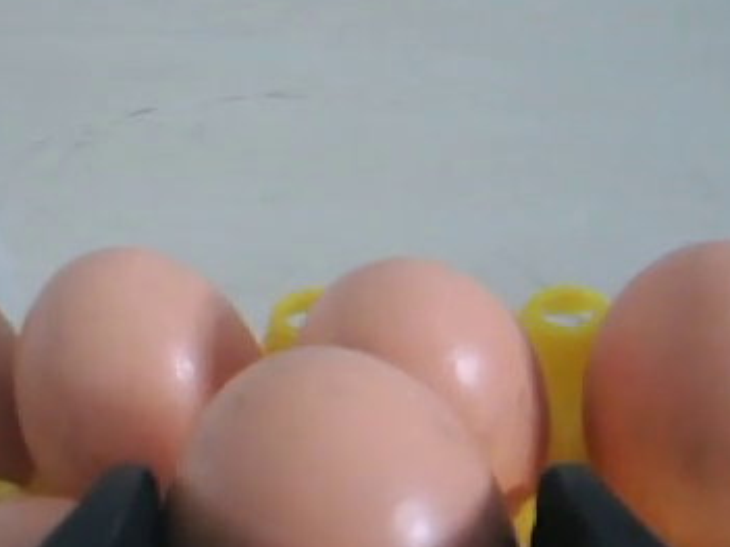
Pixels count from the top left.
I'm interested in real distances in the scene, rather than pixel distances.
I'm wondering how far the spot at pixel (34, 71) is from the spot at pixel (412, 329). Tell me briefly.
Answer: Just about 0.308 meters.
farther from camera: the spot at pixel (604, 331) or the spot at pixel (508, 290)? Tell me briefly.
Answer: I think the spot at pixel (508, 290).
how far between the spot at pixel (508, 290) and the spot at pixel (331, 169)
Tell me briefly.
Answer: About 0.084 meters apart.
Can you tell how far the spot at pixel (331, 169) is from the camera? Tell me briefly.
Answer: Roughly 0.326 meters from the viewpoint.
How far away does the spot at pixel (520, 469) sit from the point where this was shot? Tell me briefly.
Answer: 0.157 meters from the camera.
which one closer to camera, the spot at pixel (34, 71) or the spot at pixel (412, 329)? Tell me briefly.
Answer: Closer: the spot at pixel (412, 329)
